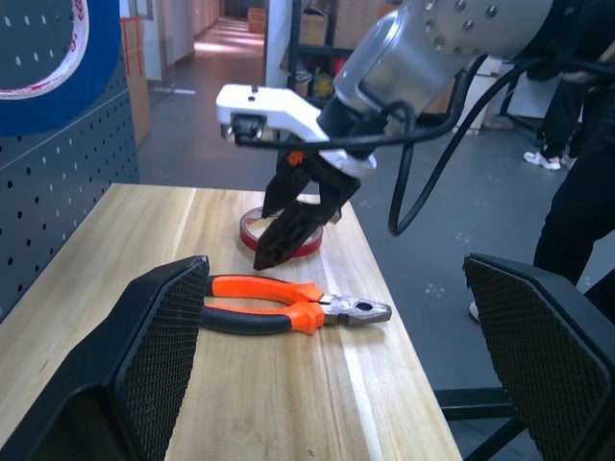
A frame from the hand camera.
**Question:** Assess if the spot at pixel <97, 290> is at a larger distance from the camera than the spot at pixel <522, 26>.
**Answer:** yep

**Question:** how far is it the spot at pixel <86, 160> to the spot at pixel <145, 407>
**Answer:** 382 mm

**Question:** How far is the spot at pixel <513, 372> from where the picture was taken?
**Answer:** 80 mm

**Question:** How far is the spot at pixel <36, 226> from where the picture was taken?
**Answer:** 289 mm

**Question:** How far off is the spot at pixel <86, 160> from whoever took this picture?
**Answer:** 377 mm

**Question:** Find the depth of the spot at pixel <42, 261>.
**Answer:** 301 mm

